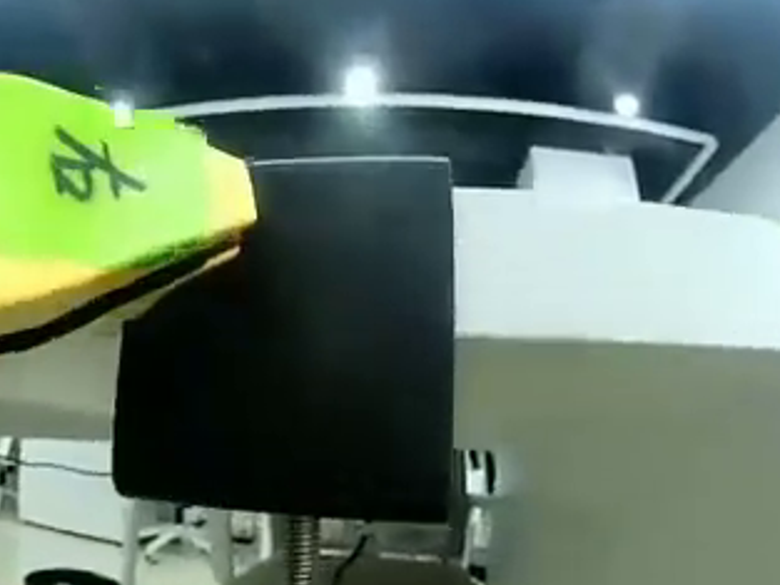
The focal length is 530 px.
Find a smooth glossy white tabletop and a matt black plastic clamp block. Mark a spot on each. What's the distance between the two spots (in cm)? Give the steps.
Smooth glossy white tabletop: at (694, 270), depth ≈ 6.9 cm
Matt black plastic clamp block: at (300, 344), depth ≈ 7.3 cm
Offset in the image plane ≈ 6.6 cm
Depth offset = 7.3 - 6.9 = 0.4 cm
Total distance = √(offset in the image plane² + depth offset²) = √(6.6² + 0.4²) = 6.6 cm
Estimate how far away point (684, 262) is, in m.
0.07
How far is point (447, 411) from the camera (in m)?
0.07
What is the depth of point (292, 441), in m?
0.07
